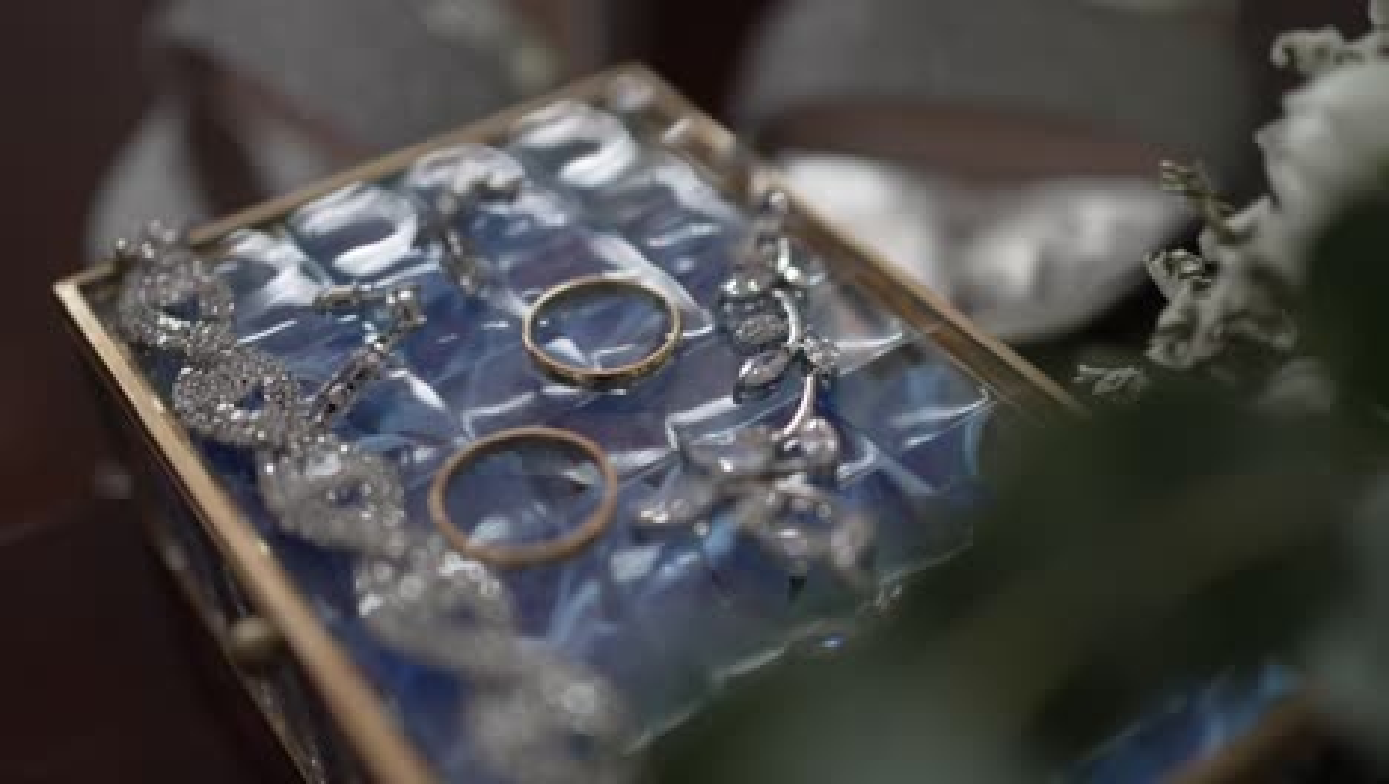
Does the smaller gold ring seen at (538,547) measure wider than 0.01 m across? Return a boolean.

true

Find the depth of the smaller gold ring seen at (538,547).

0.266 m

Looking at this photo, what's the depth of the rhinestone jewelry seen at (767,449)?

0.273 m

